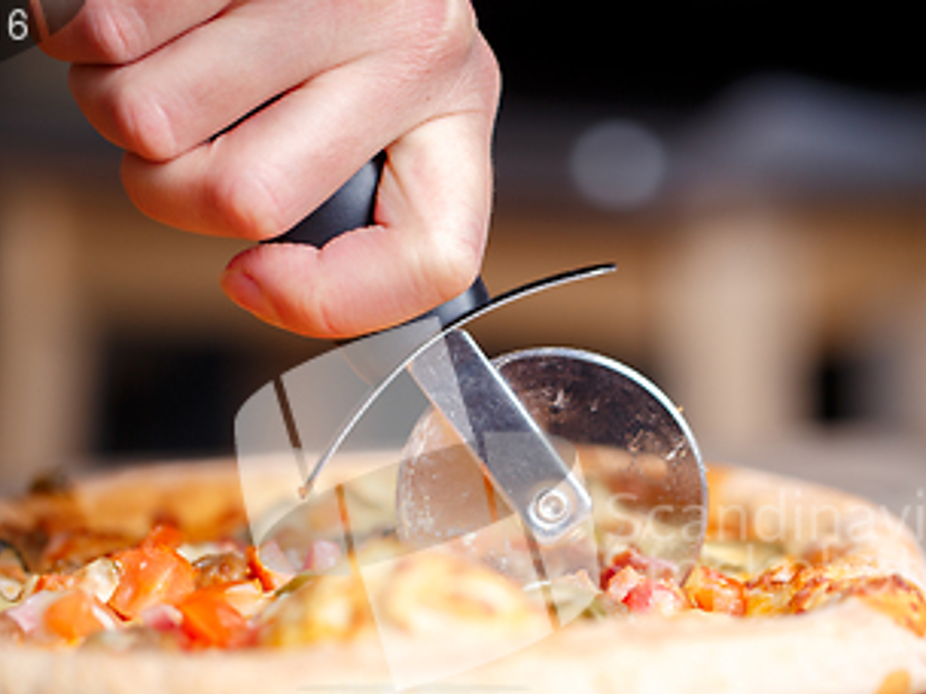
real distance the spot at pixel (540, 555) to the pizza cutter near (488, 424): 3.1 cm.
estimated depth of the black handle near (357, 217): 38.1 cm.
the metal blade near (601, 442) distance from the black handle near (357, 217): 7.7 cm.
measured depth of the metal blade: 41.5 cm.
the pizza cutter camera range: 39.1 cm.
